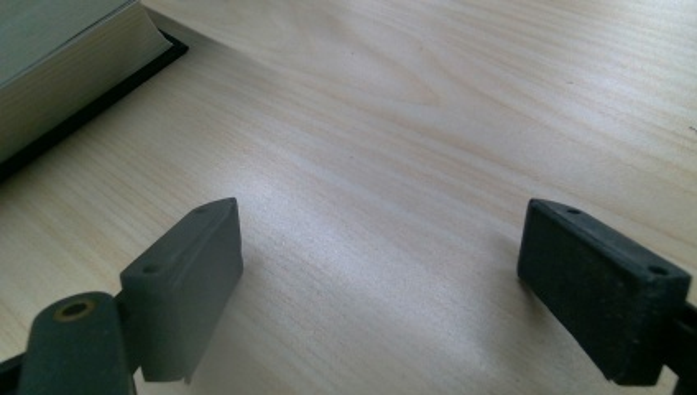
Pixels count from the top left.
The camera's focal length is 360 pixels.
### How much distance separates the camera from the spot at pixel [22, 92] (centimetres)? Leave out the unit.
11.2

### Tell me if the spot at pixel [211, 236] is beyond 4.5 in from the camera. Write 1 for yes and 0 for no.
0

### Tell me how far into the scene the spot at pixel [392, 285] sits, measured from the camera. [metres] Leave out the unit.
0.101

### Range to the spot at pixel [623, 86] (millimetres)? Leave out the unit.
136

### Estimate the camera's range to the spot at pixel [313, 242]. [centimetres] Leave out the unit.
10.7

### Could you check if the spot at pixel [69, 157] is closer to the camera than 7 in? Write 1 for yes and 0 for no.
1

